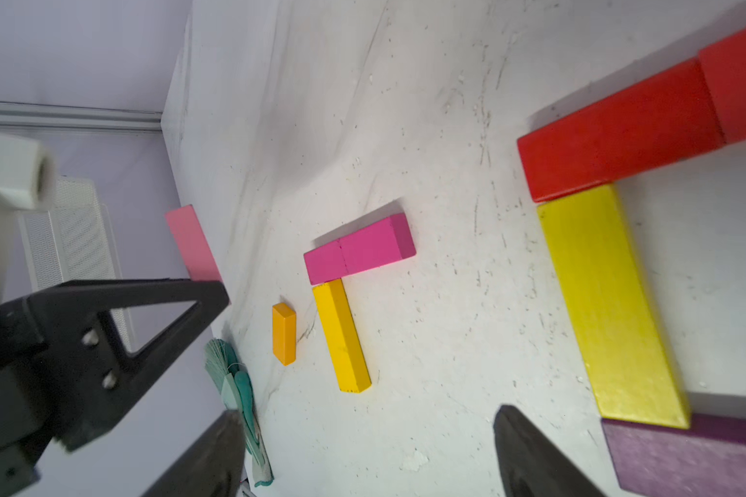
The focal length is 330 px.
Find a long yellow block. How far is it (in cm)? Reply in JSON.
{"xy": [282, 315], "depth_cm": 37.0}
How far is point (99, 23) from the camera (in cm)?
47.4
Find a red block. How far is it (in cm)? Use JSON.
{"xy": [652, 125], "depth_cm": 11.6}
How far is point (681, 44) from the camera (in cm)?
11.8
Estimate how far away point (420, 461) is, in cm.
25.6
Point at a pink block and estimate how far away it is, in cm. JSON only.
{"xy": [182, 218], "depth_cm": 20.6}
